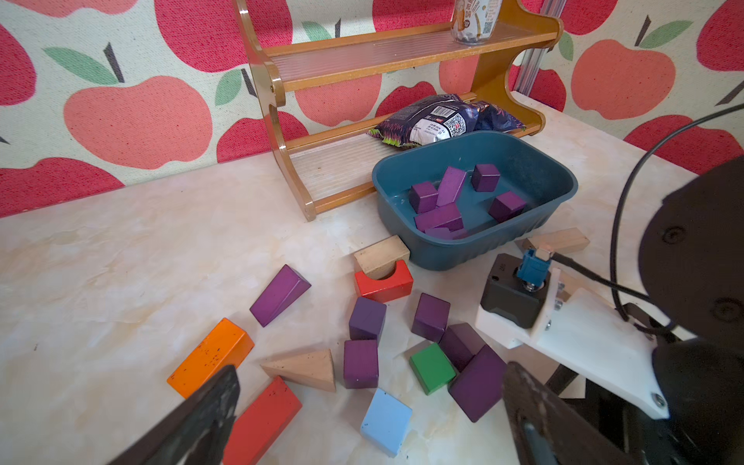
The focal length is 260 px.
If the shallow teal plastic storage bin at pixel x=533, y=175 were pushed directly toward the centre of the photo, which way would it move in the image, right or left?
left
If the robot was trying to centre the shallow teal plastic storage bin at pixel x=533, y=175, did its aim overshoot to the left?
yes
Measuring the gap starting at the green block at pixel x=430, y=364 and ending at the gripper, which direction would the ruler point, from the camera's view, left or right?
left
